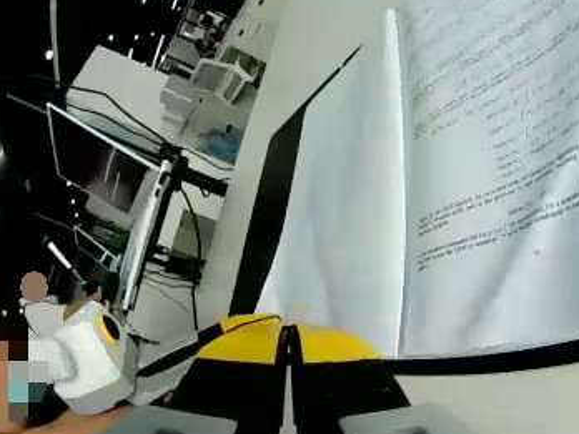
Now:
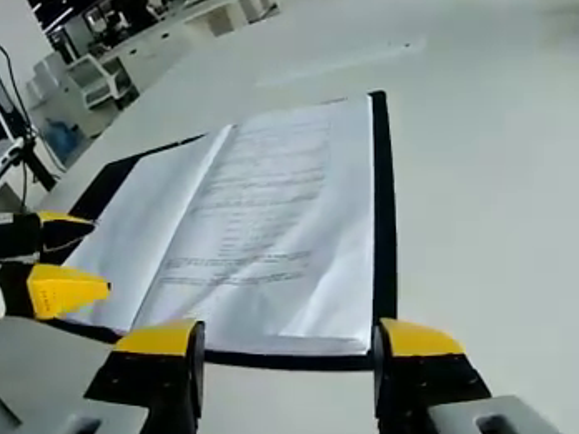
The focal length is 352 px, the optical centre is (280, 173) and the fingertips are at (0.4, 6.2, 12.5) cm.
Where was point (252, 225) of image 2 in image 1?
[523, 107]
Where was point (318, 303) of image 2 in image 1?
out of view
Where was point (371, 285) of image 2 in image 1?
out of view
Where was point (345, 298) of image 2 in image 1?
out of view
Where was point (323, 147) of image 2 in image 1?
out of view
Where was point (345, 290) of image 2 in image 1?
out of view
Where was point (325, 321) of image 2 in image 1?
out of view
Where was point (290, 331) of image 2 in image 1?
out of view
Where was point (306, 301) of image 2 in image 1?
out of view
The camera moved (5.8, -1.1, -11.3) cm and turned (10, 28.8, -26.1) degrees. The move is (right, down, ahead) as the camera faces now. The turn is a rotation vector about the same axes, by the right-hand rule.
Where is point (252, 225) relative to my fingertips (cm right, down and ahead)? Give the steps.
Same point in image 1: (523, 107)
Lens distortion: too large to triangulate
Depth ≈ 29.0 cm
Right of the camera = (x - centre x) · depth / focal length = (252 - 280) · 29.0 / 352 = -2.3 cm
Down from the camera = (y - centre y) · depth / focal length = (225 - 173) · 29.0 / 352 = 4.3 cm
From the fingertips = (right, down, depth) - fingertips = (-2.3, 4.3, 29.0) - (0.4, 6.2, 12.5) = (-2.7, -1.9, 16.5) cm
Between the fingers? no
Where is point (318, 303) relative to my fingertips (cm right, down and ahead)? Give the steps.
Same point in image 1: out of view, so can't triangulate
Depth ≈ 20.0 cm
Right of the camera ≈ 2.3 cm
Down from the camera ≈ 7.8 cm
From the fingertips = (right, down, depth) - fingertips = (2.3, 7.8, 20.0) - (0.4, 6.2, 12.5) = (1.9, 1.6, 7.5) cm
Between the fingers? no
